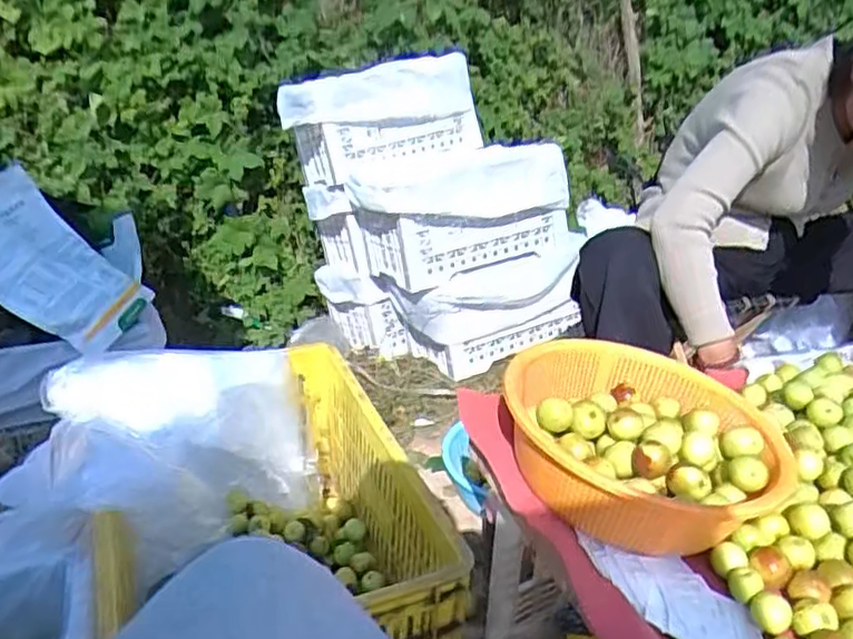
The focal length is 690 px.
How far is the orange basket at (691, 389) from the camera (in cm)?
67.5
